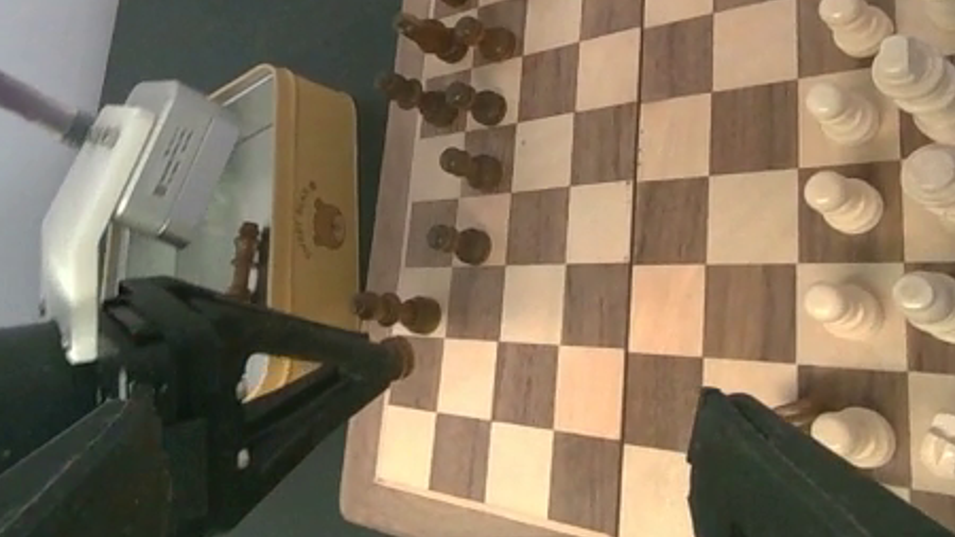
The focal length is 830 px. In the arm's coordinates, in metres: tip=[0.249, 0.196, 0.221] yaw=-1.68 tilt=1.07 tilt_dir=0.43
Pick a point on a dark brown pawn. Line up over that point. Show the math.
Dark brown pawn: pixel (470, 245)
Spot straight below the gripper: (915, 475)
Offset right in the image ≈ -0.146 m
Offset up in the image ≈ 0.092 m
Image right, in the arm's axes = (cos(yaw), sin(yaw)) = (cos(-1.68), sin(-1.68)) = (-0.109, -0.994)
Image up, in the arm's axes = (-sin(yaw), cos(yaw)) = (0.994, -0.109)
Move = offset right * image right + offset up * image up = -0.146 * (-0.109, -0.994) + 0.092 * (0.994, -0.109) = (0.107, 0.135) m
New position = tip + move = (0.249, 0.196) + (0.107, 0.135) = (0.356, 0.331) m
Length of the move = sqrt(0.107^2 + 0.135^2) = 0.172 m
Lined up to begin with (within 0.02 m)? 0.172 >= 0.02, so no
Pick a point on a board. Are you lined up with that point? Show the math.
Board: pixel (658, 247)
Spot straight below the gripper: (915, 475)
Offset right in the image ≈ -0.066 m
Offset up in the image ≈ 0.076 m
Image right, in the arm's axes = (cos(yaw), sin(yaw)) = (cos(-1.68), sin(-1.68)) = (-0.109, -0.994)
Image up, in the arm's axes = (-sin(yaw), cos(yaw)) = (0.994, -0.109)
Move = offset right * image right + offset up * image up = -0.066 * (-0.109, -0.994) + 0.076 * (0.994, -0.109) = (0.083, 0.057) m
New position = tip + move = (0.249, 0.196) + (0.083, 0.057) = (0.332, 0.253) m
Length of the move = sqrt(0.083^2 + 0.057^2) = 0.101 m
Lined up (within 0.02 m)? 0.101 >= 0.02, so no
